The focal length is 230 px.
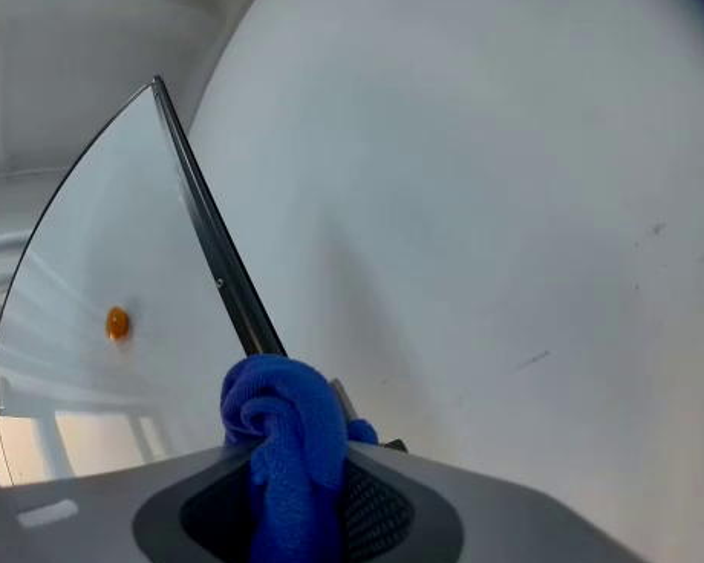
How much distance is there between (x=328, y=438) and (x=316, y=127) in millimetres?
679

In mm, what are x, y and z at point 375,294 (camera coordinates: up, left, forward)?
(-27, -50, 494)

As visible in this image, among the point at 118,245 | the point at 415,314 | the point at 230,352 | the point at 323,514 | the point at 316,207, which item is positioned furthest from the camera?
the point at 316,207

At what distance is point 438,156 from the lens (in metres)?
0.419

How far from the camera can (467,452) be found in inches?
14.36

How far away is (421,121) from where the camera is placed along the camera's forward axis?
1.407 ft

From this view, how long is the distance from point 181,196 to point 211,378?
0.166 metres

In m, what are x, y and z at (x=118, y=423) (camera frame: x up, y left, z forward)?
(-0.127, 0.214, 0.120)

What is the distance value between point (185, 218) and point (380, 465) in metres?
0.219

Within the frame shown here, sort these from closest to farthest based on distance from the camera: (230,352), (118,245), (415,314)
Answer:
(230,352) < (118,245) < (415,314)

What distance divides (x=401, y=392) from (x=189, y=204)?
481mm

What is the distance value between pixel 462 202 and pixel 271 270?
0.519 metres

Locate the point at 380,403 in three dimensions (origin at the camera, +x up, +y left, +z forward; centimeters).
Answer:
(-26.6, -7.2, 47.6)

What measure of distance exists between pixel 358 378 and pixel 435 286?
26.4cm

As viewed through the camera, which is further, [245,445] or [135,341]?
[135,341]

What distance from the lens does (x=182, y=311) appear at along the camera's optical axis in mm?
146

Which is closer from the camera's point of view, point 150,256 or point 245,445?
point 245,445

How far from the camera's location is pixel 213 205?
0.548 feet

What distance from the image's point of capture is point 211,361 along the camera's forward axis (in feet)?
0.442

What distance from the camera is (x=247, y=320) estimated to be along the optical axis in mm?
134

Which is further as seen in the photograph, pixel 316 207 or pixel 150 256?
pixel 316 207

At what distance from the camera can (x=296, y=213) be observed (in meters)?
0.610

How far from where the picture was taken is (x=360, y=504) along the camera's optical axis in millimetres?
62
